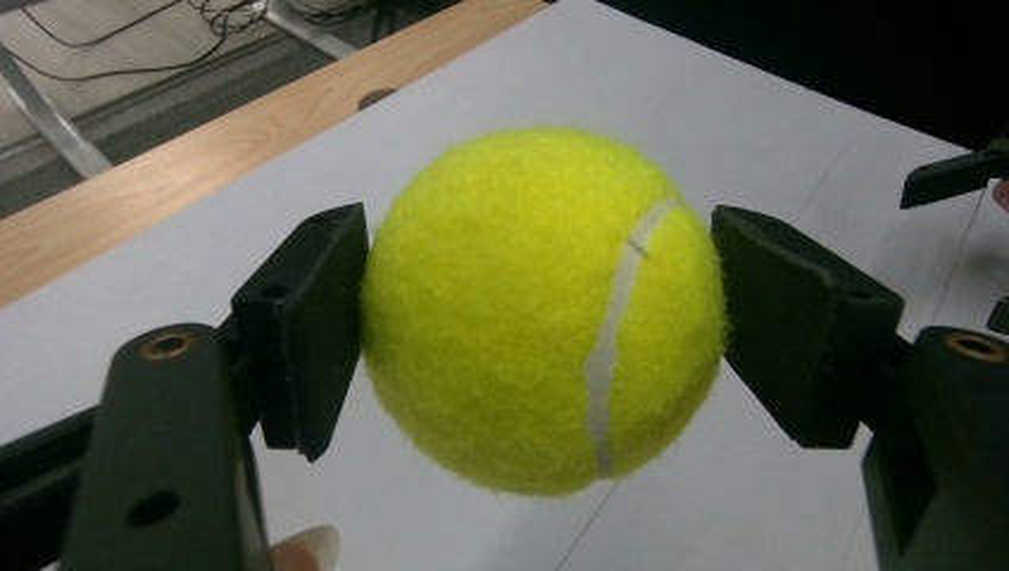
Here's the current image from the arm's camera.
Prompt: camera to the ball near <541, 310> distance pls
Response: 81 millimeters

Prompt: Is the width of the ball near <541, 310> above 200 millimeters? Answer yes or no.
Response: no

